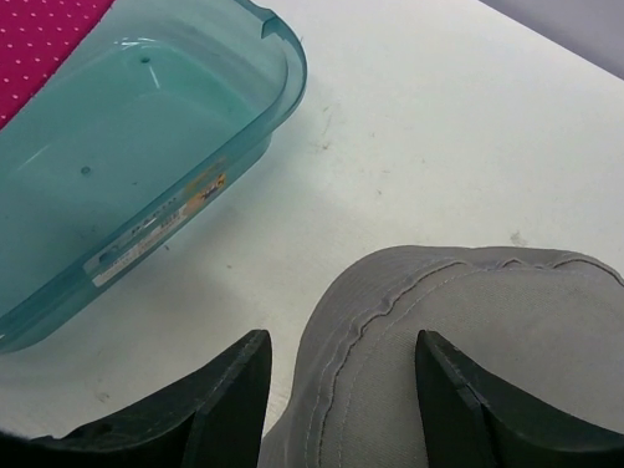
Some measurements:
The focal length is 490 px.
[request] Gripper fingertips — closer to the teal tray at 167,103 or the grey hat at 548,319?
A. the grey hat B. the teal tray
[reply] A.
